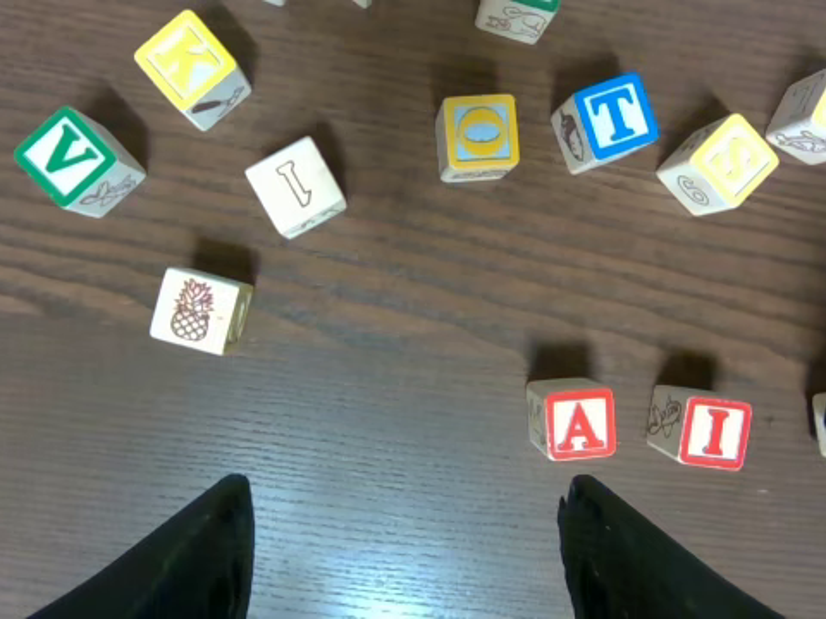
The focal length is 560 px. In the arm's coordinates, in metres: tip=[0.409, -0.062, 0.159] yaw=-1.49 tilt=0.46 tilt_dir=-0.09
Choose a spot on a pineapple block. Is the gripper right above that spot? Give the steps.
Pineapple block: pixel (198, 320)
Going straight down, the gripper lands at: (371, 379)
Gap right in the picture ~ -0.071 m
Gap up in the picture ~ 0.028 m
Picture right, in the arm's axes = (cos(yaw), sin(yaw)) = (cos(-1.49), sin(-1.49)) = (0.081, -0.997)
Picture up, in the arm's axes = (-sin(yaw), cos(yaw)) = (0.997, 0.081)
Move = gap right * picture right + gap up * picture up = -0.071 * (0.081, -0.997) + 0.028 * (0.997, 0.081) = (0.022, 0.073) m
New position = tip + move = (0.409, -0.062) + (0.022, 0.073) = (0.431, 0.011) m
Length of the move = sqrt(0.022**2 + 0.073**2) = 0.076 m
Lined up (within 0.02 m)? 0.076 >= 0.02, so no
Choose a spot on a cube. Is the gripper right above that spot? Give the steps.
Cube: pixel (603, 122)
Going straight down, the gripper lands at: (371, 379)
Gap right in the picture ~ 0.094 m
Gap up in the picture ~ 0.111 m
Picture right, in the arm's axes = (cos(yaw), sin(yaw)) = (cos(-1.49), sin(-1.49)) = (0.081, -0.997)
Picture up, in the arm's axes = (-sin(yaw), cos(yaw)) = (0.997, 0.081)
Move = gap right * picture right + gap up * picture up = 0.094 * (0.081, -0.997) + 0.111 * (0.997, 0.081) = (0.118, -0.085) m
New position = tip + move = (0.409, -0.062) + (0.118, -0.085) = (0.527, -0.147) m
Length of the move = sqrt(0.118**2 + (-0.085)**2) = 0.145 m
Lined up (within 0.02 m)? 0.145 >= 0.02, so no
